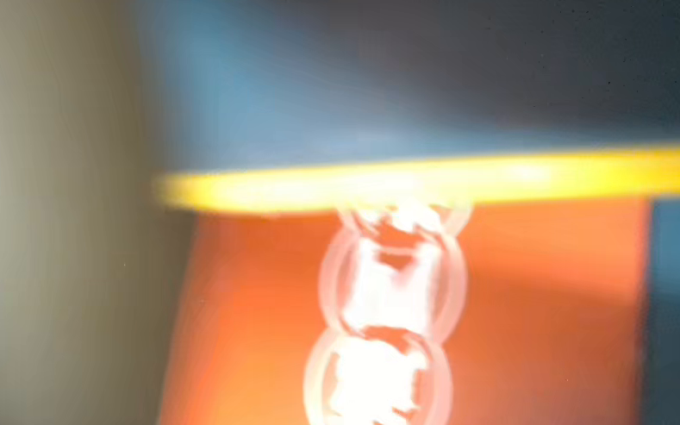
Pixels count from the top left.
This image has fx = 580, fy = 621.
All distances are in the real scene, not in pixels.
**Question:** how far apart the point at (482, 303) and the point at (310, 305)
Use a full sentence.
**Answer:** The Euclidean distance from the point at (482, 303) to the point at (310, 305) measures 1.6 in.

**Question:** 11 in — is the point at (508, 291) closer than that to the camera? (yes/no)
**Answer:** Yes

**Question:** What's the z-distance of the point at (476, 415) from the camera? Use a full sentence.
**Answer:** From the lens, the point at (476, 415) is about 4.2 in away.

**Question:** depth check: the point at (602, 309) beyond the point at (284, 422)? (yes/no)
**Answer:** No

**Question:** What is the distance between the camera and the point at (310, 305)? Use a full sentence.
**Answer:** The z-distance from the camera to the point at (310, 305) is 5.2 in.

